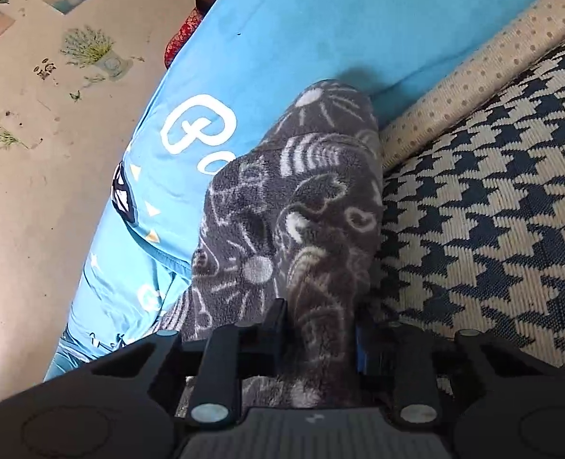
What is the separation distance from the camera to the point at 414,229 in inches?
6.37

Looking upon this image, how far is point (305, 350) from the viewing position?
103 mm

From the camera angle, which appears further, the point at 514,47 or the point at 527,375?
the point at 514,47

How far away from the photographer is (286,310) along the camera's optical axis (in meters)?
0.118

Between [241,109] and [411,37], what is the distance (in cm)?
13.8

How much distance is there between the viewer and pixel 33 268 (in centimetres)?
122.1

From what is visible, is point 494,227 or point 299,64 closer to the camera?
point 494,227

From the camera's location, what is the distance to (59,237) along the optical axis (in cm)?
131.0

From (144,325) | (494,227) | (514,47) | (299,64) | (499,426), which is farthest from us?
(144,325)

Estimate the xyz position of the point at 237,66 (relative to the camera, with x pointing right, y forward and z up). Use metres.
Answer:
(-0.035, 0.246, 0.121)

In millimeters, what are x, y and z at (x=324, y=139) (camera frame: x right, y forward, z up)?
(18, 152, 39)

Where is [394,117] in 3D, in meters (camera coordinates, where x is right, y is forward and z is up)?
(0.073, 0.219, 0.074)

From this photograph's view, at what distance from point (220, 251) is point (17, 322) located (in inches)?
58.06

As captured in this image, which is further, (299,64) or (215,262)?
(299,64)

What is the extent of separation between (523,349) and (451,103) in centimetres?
14.3

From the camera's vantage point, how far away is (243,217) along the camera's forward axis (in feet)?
0.555

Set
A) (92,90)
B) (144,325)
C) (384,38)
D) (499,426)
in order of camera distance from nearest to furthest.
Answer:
(499,426)
(384,38)
(144,325)
(92,90)

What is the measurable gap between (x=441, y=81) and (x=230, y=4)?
16.1cm

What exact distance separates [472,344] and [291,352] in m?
0.054

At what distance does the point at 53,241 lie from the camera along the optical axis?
50.92 inches

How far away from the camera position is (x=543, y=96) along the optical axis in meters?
0.124

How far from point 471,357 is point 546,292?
0.149 ft

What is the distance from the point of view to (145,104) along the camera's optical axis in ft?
5.419
